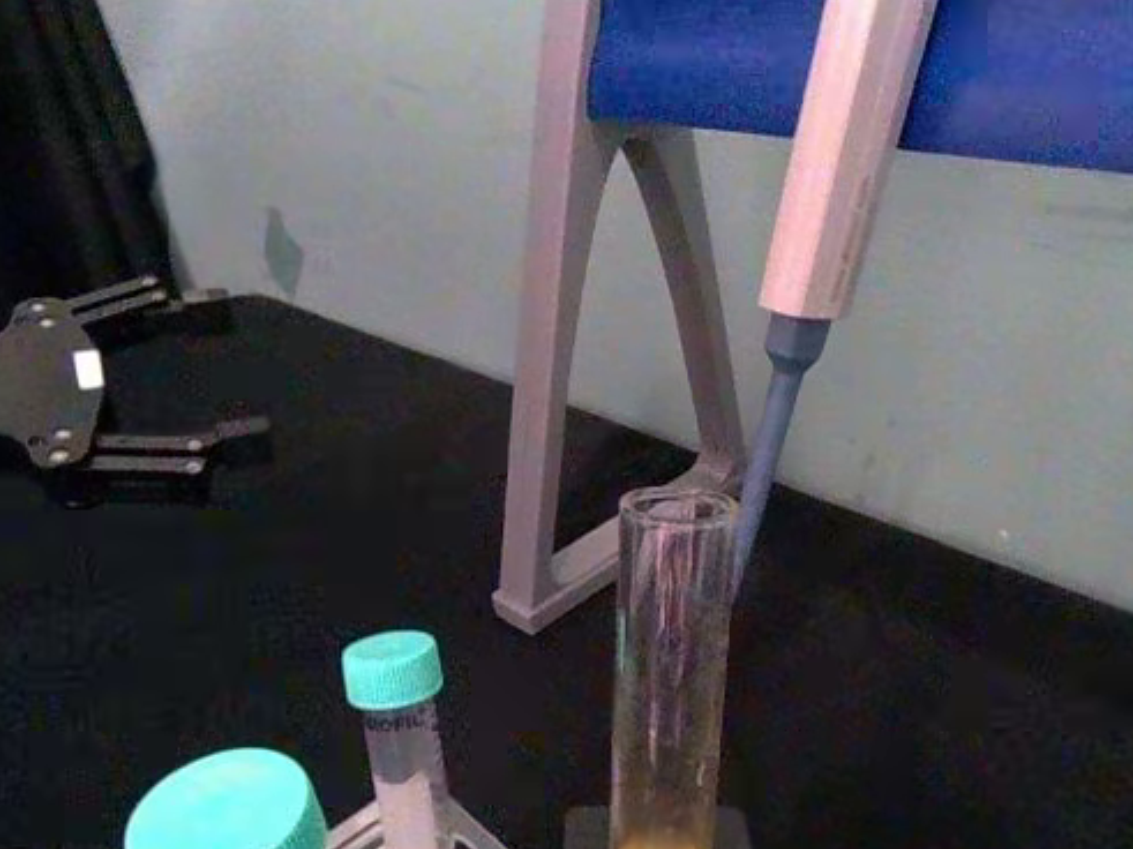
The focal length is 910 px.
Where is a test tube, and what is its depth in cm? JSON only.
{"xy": [677, 534], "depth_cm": 11.3}
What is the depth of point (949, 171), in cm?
36.2
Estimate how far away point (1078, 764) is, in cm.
32.1
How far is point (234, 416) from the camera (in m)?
0.603
